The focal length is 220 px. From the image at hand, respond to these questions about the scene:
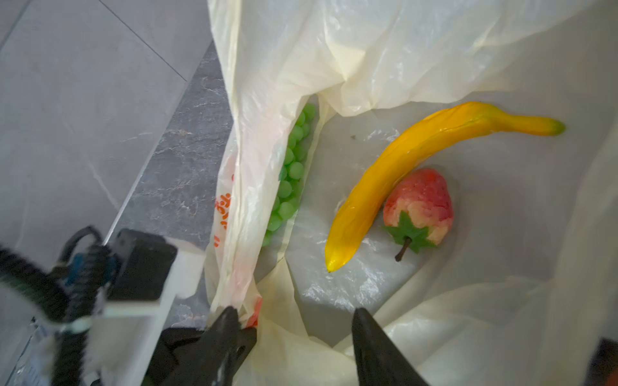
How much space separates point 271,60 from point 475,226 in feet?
0.698

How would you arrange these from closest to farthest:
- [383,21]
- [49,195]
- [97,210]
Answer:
[383,21]
[49,195]
[97,210]

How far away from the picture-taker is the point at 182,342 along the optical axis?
0.163 metres

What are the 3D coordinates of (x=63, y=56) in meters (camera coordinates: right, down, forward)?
(-0.351, -0.194, 0.327)

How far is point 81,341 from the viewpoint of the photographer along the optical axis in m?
0.099

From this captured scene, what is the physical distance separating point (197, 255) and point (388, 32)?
0.161m

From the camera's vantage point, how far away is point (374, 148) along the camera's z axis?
244 millimetres

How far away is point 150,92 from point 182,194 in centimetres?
24.1

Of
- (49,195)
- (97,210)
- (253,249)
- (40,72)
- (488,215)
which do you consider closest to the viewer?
(253,249)

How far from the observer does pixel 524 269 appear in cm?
17.5

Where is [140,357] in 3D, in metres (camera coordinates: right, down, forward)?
(-0.088, 0.088, 0.122)

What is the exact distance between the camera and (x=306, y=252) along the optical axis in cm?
24.2

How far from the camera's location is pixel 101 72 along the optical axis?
1.204 ft

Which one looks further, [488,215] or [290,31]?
[488,215]

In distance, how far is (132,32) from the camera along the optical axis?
38.1 centimetres

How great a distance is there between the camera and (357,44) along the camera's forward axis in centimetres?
11.1

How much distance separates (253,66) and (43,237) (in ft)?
1.699

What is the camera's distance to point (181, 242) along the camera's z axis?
14.7cm

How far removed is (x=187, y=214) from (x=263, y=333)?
19.9 cm

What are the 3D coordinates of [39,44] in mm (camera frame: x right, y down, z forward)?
(-363, -198, 306)

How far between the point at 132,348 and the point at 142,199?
12.00 inches

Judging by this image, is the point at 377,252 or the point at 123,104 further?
the point at 123,104

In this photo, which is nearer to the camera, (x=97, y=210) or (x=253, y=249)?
(x=253, y=249)
